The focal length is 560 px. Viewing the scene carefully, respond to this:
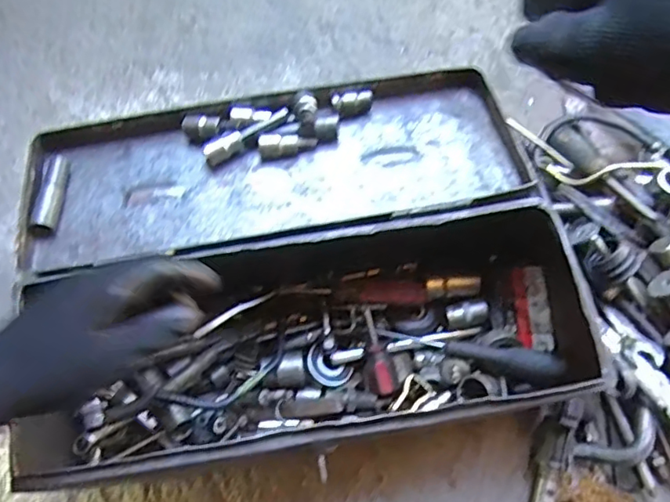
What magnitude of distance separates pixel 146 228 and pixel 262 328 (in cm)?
14.8

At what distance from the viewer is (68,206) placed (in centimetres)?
50.7

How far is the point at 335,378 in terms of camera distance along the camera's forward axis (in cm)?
53.9

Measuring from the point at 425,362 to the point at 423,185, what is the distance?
167mm

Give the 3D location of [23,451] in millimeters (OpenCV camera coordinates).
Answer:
(-248, 159, 444)

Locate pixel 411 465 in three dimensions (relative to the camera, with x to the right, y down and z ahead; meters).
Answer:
(0.071, 0.200, 0.538)

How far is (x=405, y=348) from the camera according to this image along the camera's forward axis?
21.64 inches

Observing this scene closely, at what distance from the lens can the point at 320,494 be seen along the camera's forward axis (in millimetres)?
534

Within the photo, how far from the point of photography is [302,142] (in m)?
0.527

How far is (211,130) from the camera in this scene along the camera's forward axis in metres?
0.529

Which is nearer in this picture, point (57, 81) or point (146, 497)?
point (146, 497)

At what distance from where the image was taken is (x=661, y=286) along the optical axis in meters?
0.521

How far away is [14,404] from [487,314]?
396 mm

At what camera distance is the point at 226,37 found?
0.694m

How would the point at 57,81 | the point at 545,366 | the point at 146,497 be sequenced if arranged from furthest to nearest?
the point at 57,81 → the point at 146,497 → the point at 545,366

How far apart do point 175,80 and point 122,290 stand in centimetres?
40.5

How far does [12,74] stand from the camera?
0.680 m

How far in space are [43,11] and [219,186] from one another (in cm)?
41.3

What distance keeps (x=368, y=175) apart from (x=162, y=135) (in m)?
0.208

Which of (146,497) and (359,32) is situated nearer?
(146,497)

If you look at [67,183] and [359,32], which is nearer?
[67,183]

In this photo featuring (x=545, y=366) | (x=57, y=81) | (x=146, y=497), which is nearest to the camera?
(x=545, y=366)

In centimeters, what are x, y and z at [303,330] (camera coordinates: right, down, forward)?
(-3.1, 7.7, 55.6)
